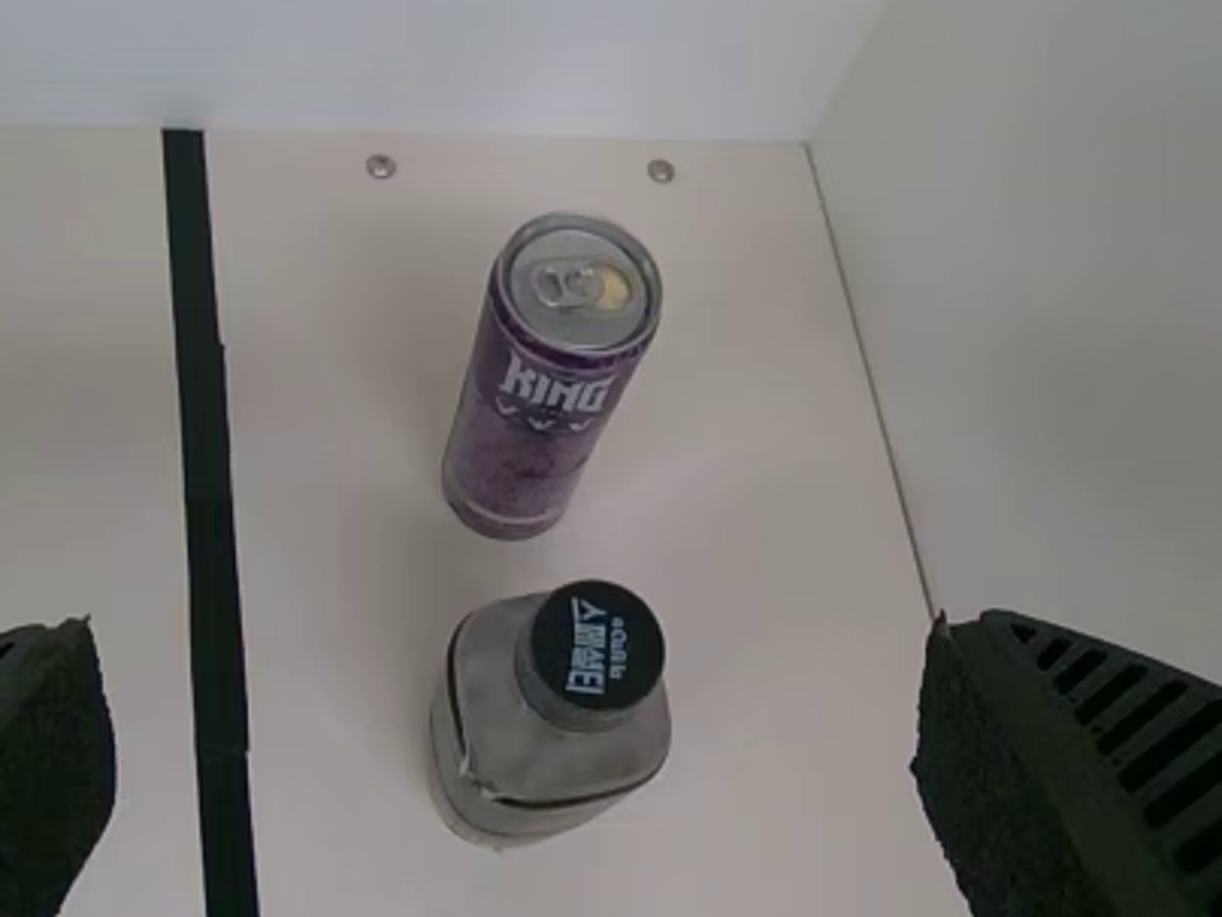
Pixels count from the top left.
Grasp planning: width of the purple-banded metal can, in m? Around 0.052 meters across.
